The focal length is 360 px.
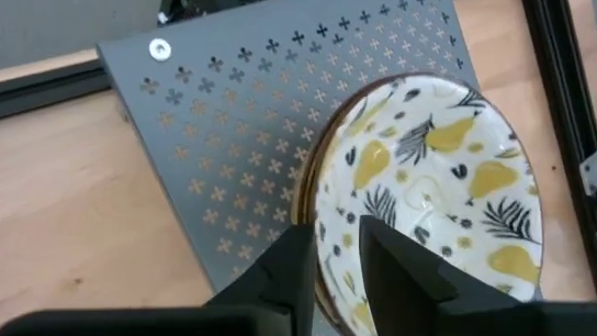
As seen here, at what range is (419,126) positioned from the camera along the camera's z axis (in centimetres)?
16.1

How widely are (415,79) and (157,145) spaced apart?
0.113 metres

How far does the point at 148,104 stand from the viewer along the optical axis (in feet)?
0.508

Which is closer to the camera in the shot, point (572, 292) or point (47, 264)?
point (47, 264)

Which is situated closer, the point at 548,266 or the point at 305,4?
the point at 305,4

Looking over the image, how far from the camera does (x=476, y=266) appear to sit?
170mm

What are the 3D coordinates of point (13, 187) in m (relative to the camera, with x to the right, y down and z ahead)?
(-0.197, 0.013, 0.244)

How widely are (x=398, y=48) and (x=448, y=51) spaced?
4.4 cm

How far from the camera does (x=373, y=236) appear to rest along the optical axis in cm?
8.9

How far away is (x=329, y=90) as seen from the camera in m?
0.194

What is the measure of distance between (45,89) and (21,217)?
0.298ft

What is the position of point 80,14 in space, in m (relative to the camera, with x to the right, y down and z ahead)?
(-0.571, -0.401, 0.923)

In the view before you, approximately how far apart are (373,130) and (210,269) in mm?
97

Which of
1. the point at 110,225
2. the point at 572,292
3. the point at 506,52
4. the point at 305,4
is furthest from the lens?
the point at 572,292

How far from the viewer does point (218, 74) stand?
168 millimetres

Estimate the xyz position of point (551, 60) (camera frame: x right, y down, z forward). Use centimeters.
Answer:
(35.3, -14.9, 48.9)

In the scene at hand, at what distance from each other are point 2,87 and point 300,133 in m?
0.206

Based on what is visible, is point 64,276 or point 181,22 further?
point 64,276

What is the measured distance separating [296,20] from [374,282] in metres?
0.146

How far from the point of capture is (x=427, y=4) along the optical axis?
229mm

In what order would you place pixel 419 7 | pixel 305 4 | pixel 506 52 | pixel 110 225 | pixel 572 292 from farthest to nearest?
1. pixel 572 292
2. pixel 506 52
3. pixel 110 225
4. pixel 419 7
5. pixel 305 4

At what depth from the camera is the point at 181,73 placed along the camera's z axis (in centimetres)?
16.2

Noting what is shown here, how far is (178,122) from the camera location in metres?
0.160
